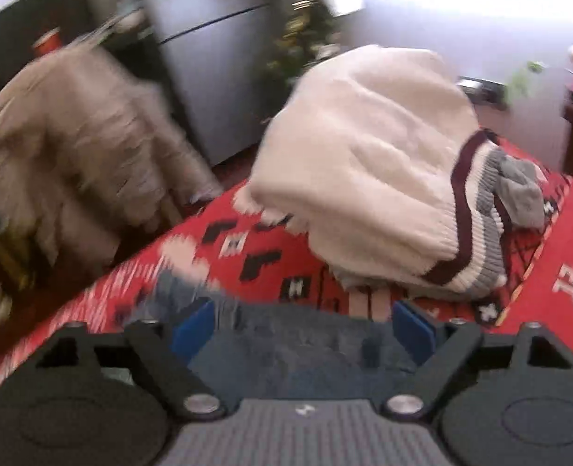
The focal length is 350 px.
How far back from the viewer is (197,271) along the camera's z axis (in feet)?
0.987

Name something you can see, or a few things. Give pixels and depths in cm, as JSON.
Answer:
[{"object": "denim", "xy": [300, 350], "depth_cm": 20.4}, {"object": "folded cream sweater", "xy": [374, 173], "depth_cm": 20.7}]

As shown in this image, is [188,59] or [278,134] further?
[188,59]

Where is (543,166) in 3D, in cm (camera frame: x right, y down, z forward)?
(25.8, -6.4, 27.4)

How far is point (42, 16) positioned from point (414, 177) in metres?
1.774

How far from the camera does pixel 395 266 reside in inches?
8.38

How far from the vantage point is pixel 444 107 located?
0.932 feet

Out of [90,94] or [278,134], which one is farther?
[90,94]

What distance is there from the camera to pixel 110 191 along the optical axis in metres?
0.804

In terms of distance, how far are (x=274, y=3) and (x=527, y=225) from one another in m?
1.424

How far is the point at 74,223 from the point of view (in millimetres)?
850

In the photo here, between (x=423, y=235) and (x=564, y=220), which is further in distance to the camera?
(x=564, y=220)

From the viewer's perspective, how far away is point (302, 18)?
3.524 feet

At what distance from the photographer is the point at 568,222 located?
0.219 m

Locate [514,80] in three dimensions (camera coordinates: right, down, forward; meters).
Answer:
(0.603, -0.403, 0.709)

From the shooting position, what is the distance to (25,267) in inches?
45.26

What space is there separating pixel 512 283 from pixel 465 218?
5.9 centimetres

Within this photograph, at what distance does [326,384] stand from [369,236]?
0.296 ft
